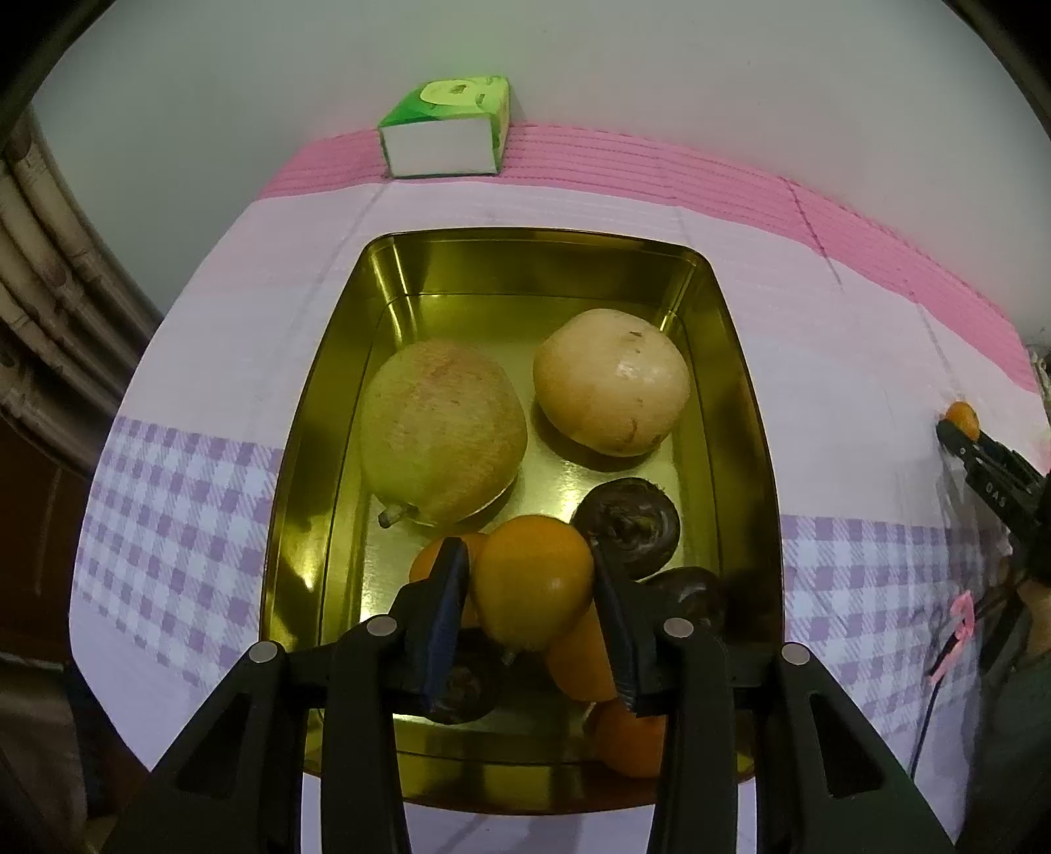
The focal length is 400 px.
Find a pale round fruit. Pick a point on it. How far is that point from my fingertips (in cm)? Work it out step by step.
Where the fingertips would meet: pixel (526, 549), depth ≈ 13.1 cm
Pale round fruit: pixel (611, 380), depth ≈ 14.4 cm
Forward = object depth - fingertip depth = 14.4 - 13.1 = 1.3 cm
Right of the fingertips ≈ 3.1 cm
Down from the fingertips ≈ -5.8 cm
Distance = √(forward² + right² + down²) = √(1.3² + 3.1² + (-5.8)²) = 6.7 cm
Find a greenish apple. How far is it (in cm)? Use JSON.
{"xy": [439, 440], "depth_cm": 11.8}
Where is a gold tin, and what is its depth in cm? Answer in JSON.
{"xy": [310, 473], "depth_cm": 14.0}
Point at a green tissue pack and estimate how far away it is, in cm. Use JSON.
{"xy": [447, 131], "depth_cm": 23.8}
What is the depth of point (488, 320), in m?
0.208
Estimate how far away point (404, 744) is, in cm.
12.5
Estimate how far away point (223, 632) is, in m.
0.138
